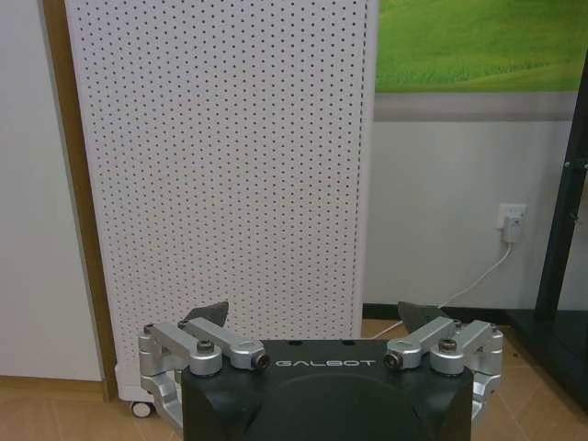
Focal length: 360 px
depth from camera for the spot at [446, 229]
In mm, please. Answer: Maybe 1205 millimetres.
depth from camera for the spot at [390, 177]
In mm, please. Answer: Maybe 1176 millimetres.
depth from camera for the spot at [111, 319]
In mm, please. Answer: Maybe 801 millimetres.
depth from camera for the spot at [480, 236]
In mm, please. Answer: Maybe 1200 millimetres.
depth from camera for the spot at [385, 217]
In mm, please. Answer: Maybe 1213 millimetres.
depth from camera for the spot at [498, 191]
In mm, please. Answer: Maybe 1155 millimetres.
